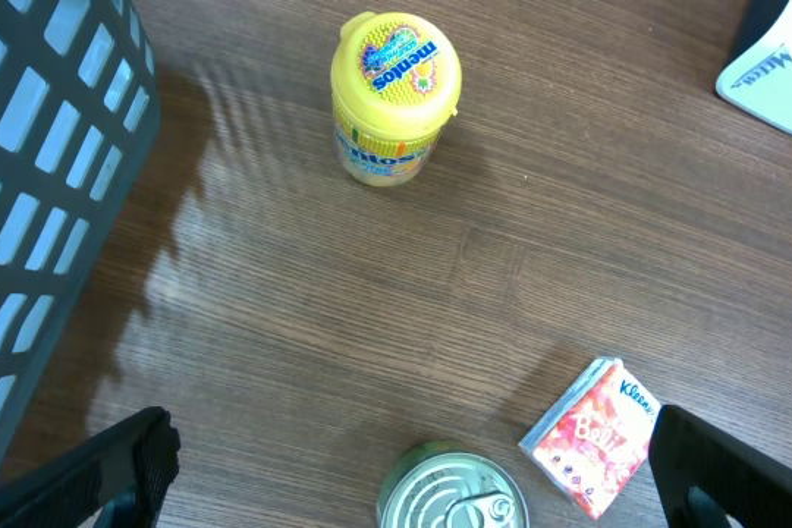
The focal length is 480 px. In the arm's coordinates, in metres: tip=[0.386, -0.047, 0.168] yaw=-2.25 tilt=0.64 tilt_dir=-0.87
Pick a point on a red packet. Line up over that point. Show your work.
Red packet: at (587, 439)
Going straight down, the gripper lands at: (367, 377)
Offset right in the image ~ 0.117 m
Offset up in the image ~ -0.030 m
Image right, in the arm's axes = (cos(yaw), sin(yaw)) = (cos(-2.25), sin(-2.25)) = (-0.628, -0.778)
Image up, in the arm's axes = (-sin(yaw), cos(yaw)) = (0.778, -0.628)
Move = offset right * image right + offset up * image up = 0.117 * (-0.628, -0.778) + (-0.030) * (0.778, -0.628) = (-0.097, -0.072) m
Target = tip + move = (0.386, -0.047) + (-0.097, -0.072) = (0.289, -0.119) m
Length of the move = sqrt((-0.097)**2 + (-0.072)**2) = 0.121 m
Lined up before the move (within 0.02 m)? 0.121 >= 0.02, so no
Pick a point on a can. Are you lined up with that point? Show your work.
Can: at (395, 75)
Going straight down, the gripper lands at: (367, 377)
Offset right in the image ~ 0.004 m
Offset up in the image ~ 0.129 m
Image right, in the arm's axes = (cos(yaw), sin(yaw)) = (cos(-2.25), sin(-2.25)) = (-0.628, -0.778)
Image up, in the arm's axes = (-sin(yaw), cos(yaw)) = (0.778, -0.628)
Move = offset right * image right + offset up * image up = 0.004 * (-0.628, -0.778) + 0.129 * (0.778, -0.628) = (0.098, -0.084) m
Target = tip + move = (0.386, -0.047) + (0.098, -0.084) = (0.484, -0.131) m
Length of the move = sqrt(0.098**2 + (-0.084)**2) = 0.129 m
Lined up (within 0.02 m)? 0.129 >= 0.02, so no
